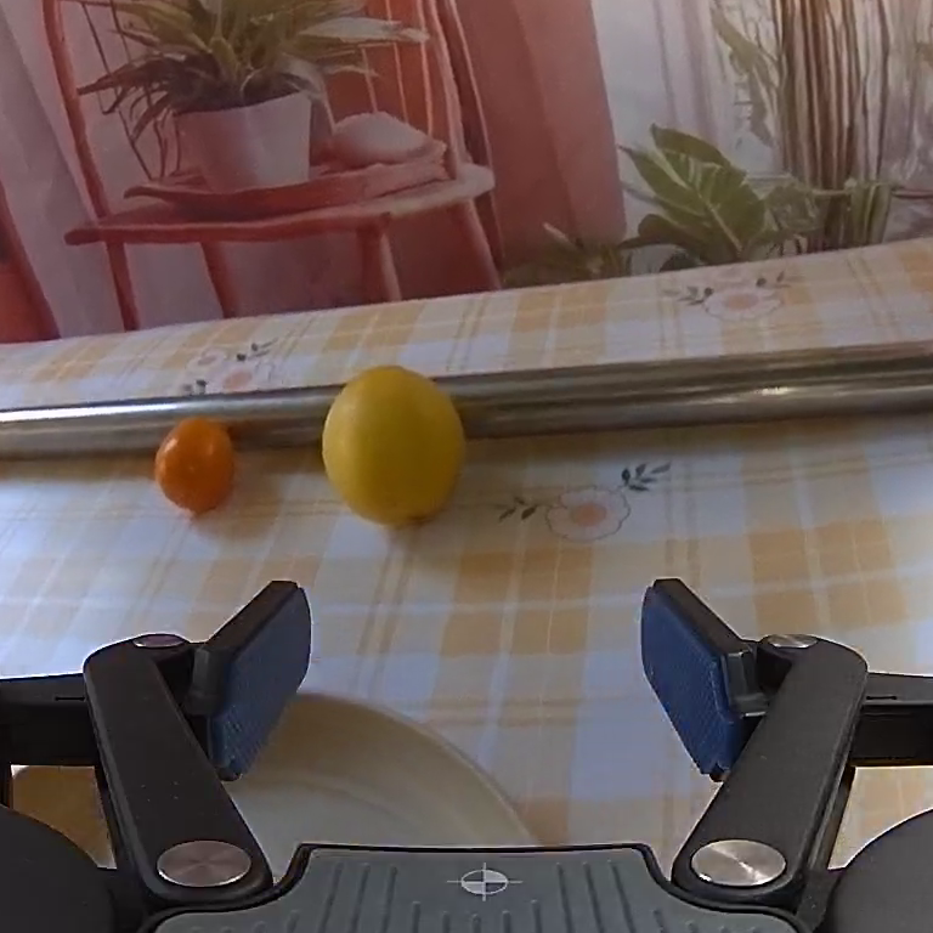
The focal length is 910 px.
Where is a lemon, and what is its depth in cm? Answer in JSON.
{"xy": [390, 444], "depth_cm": 32.8}
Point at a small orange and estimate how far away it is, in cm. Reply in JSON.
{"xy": [194, 459], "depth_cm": 37.8}
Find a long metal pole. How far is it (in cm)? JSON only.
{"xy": [815, 383], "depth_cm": 34.2}
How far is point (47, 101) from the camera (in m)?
0.815
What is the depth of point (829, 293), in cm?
43.5
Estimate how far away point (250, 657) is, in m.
0.111
